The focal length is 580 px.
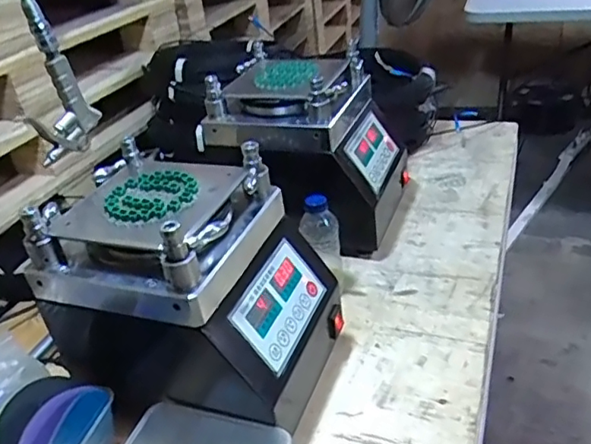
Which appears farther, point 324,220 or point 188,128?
point 188,128

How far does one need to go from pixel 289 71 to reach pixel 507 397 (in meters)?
1.185

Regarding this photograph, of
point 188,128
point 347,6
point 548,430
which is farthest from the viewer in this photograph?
point 347,6

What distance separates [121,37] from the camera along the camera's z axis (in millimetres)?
1402

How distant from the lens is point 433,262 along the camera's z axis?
919 mm

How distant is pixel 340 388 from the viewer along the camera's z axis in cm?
73.5

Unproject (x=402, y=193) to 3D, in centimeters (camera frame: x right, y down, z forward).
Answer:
(19.5, -5.2, 106.0)

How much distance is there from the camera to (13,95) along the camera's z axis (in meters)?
1.051

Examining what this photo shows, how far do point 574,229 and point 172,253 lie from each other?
2027 millimetres

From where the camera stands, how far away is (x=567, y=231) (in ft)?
7.162

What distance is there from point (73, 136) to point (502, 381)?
4.702ft

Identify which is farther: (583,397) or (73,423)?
(583,397)

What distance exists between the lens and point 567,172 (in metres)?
2.637

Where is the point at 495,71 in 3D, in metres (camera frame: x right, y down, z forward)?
(0.947, -0.713, 2.740)

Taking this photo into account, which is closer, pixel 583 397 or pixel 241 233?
pixel 241 233

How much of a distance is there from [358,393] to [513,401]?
3.531ft

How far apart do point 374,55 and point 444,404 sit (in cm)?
83.5

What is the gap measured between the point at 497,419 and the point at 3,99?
1.418m

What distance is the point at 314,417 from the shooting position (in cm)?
69.6

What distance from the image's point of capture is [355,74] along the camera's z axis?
96.9cm

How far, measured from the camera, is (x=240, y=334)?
23.51 inches

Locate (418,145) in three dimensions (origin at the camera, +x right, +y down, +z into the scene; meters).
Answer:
(0.259, -0.160, 1.216)

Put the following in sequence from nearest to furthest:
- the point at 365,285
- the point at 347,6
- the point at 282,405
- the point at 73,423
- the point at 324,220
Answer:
the point at 73,423, the point at 282,405, the point at 324,220, the point at 365,285, the point at 347,6
